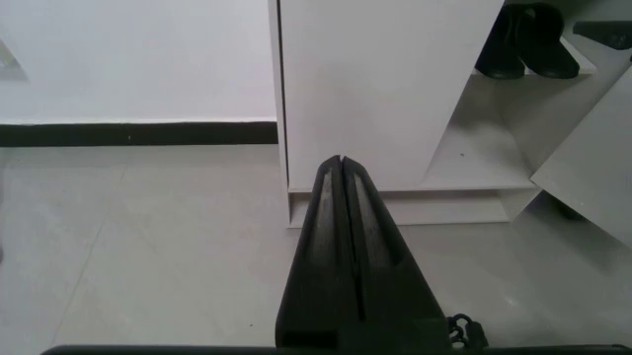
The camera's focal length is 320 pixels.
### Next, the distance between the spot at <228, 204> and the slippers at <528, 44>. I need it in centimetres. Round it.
58

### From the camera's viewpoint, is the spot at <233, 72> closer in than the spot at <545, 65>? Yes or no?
no

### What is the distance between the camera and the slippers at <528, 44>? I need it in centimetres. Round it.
45

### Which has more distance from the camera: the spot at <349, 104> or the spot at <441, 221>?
spot at <441, 221>

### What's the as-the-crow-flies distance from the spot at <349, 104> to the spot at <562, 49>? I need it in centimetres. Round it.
32

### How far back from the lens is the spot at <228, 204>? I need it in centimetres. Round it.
66

